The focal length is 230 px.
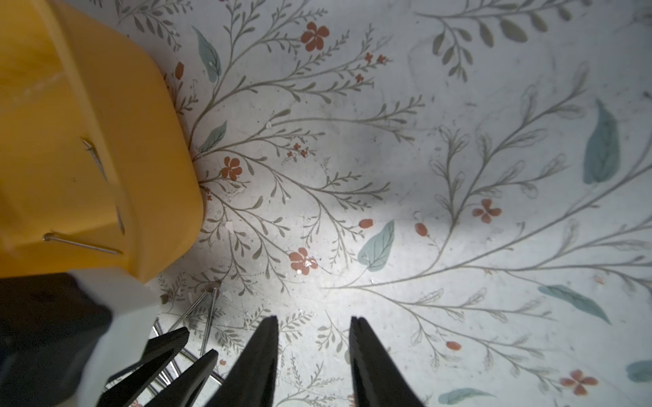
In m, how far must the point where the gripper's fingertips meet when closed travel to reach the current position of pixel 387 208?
0.07

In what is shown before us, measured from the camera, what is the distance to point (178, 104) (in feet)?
0.52

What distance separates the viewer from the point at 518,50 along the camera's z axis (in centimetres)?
10.7

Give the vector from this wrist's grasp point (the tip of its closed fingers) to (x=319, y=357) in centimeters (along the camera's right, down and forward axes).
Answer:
(0.2, 5.8, 7.3)

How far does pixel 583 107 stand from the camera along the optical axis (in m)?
0.10

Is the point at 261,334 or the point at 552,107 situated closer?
the point at 261,334

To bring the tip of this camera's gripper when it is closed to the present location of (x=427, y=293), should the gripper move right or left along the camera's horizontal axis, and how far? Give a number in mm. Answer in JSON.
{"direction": "right", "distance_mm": 67}

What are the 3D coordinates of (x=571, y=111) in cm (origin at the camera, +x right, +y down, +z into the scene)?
(11.9, -3.8, 10.7)

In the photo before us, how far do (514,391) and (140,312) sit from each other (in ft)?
0.67

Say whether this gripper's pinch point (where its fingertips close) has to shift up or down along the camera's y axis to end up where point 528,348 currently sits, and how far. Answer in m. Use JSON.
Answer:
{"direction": "down", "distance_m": 0.029}

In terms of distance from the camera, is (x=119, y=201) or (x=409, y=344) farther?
(x=409, y=344)

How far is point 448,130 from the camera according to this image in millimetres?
120

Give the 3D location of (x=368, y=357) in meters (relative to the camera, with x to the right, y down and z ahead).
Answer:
(0.016, 0.046, 0.070)

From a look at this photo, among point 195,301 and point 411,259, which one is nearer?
point 411,259

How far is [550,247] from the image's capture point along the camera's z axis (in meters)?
0.12

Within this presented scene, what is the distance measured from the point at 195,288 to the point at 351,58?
192 mm

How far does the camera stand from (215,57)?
0.14 metres

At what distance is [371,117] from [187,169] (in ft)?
0.39

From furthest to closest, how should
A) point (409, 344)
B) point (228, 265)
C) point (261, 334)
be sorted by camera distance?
1. point (228, 265)
2. point (409, 344)
3. point (261, 334)

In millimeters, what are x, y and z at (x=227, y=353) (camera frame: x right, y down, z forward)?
(-75, 120, 191)

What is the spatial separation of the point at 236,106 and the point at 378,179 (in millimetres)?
99

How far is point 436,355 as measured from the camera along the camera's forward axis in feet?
0.48

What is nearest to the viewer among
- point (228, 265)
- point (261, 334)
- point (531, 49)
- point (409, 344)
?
point (261, 334)

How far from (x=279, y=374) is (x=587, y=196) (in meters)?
0.22

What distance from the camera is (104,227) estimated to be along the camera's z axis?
0.627 feet

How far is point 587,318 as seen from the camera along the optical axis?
12.1 cm

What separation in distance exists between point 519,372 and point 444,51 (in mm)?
175
